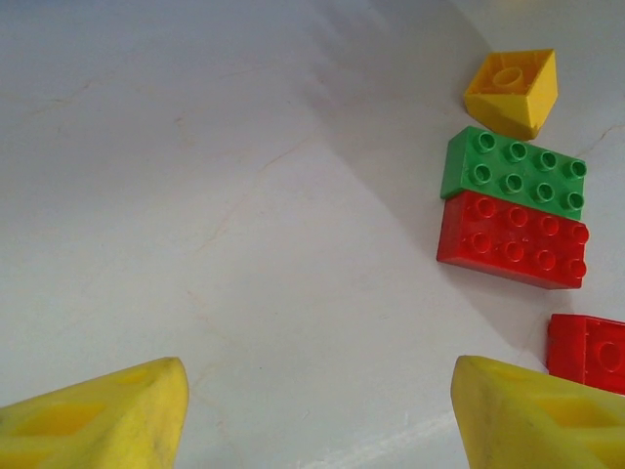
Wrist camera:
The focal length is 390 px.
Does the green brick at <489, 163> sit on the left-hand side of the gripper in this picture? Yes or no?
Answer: no
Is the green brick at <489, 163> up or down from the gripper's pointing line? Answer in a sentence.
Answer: In the gripper's frame, the vertical direction toward the green brick at <489, 163> is up.
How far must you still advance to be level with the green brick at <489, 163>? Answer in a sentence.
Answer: The axial distance from the jaws to the green brick at <489, 163> is 10.5 cm.
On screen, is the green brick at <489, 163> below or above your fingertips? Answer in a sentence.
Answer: The green brick at <489, 163> appears above the fingertips in the image.
